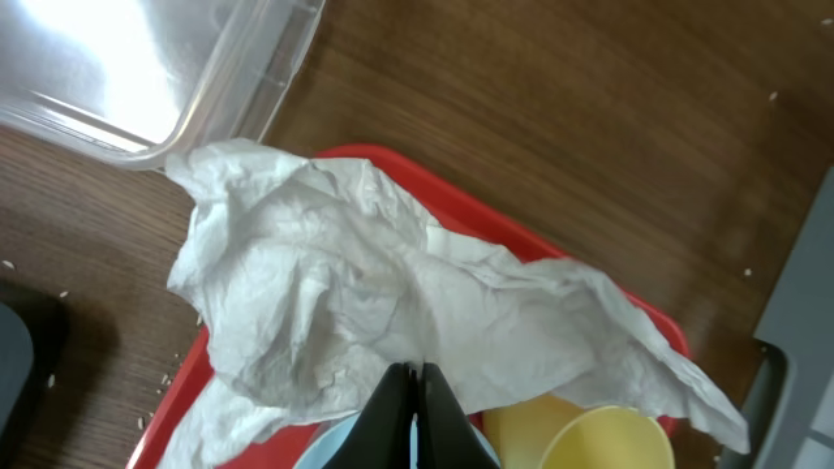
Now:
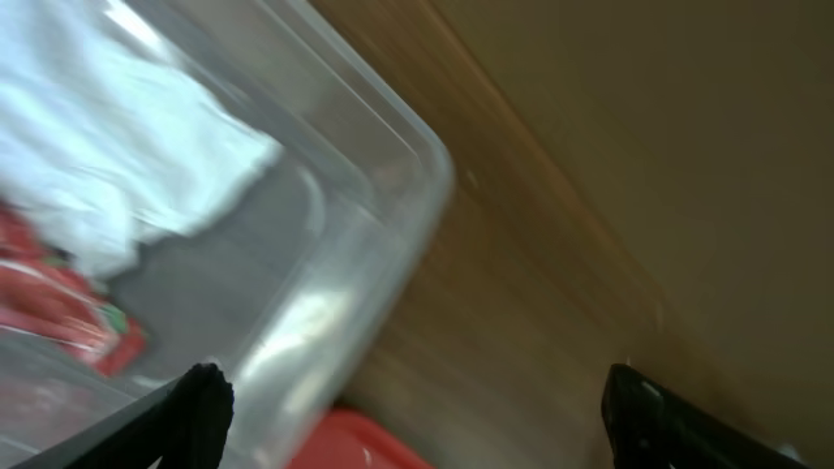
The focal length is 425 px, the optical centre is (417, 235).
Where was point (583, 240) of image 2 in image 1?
out of view
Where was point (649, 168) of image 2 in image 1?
out of view
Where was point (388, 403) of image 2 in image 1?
[424, 146]
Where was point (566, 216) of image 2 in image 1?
out of view
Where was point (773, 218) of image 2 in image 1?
out of view
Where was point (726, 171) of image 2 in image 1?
out of view
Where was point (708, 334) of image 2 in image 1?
out of view
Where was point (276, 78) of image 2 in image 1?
out of view
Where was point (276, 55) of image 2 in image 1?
out of view
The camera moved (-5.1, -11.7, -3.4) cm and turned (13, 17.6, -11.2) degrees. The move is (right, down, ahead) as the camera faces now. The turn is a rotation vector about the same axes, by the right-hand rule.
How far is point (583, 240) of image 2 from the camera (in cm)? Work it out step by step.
Same point in image 1: out of view, so can't triangulate
Estimated depth ~ 41.3 cm
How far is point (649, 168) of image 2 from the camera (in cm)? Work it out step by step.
Same point in image 1: out of view, so can't triangulate
Estimated depth ~ 35.5 cm
